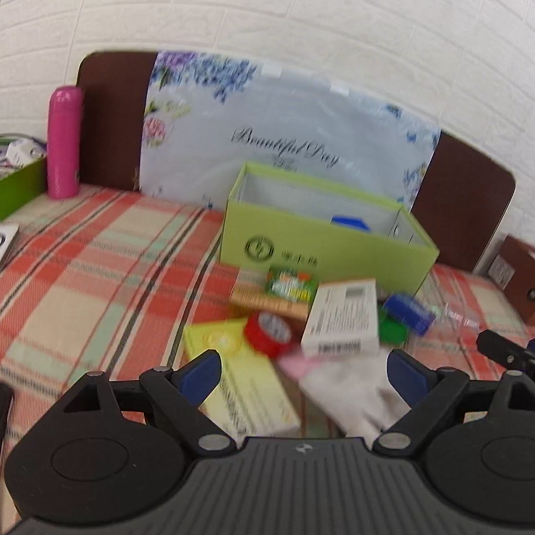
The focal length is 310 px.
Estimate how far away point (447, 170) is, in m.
0.477
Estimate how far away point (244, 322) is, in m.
0.285
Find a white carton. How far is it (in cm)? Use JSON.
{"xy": [343, 322], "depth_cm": 27.3}
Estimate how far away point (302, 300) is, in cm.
33.7
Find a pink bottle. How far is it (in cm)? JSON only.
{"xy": [64, 121], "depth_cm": 32.8}
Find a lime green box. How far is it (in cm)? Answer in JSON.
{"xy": [279, 212], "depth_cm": 33.7}
